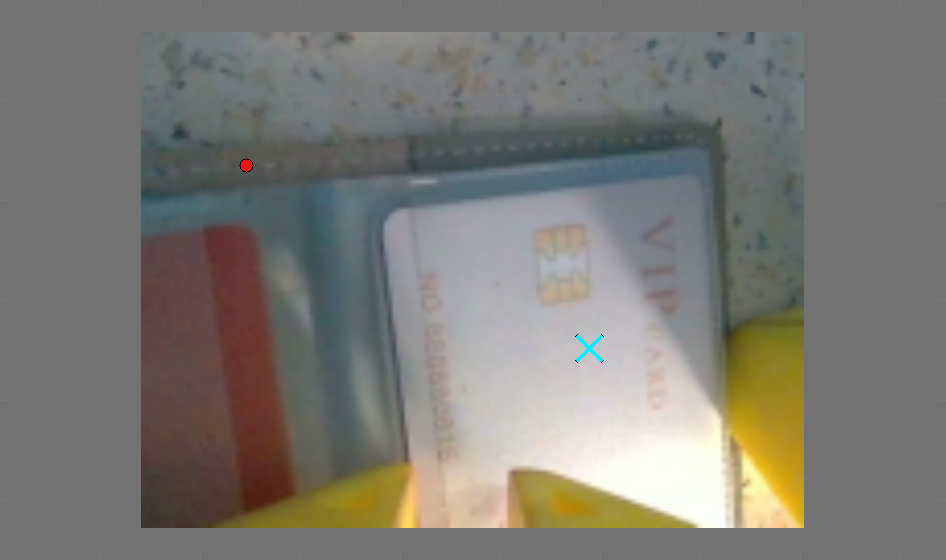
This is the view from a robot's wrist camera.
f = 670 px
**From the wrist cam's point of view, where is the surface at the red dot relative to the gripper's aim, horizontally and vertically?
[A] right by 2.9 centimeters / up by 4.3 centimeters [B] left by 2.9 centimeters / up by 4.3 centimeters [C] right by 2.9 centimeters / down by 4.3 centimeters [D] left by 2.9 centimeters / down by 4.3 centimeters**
[B]

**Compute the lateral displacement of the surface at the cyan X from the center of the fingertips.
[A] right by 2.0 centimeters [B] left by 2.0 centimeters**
[A]

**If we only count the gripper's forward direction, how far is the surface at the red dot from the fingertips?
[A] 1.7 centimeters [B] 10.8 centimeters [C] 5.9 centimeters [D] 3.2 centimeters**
[A]

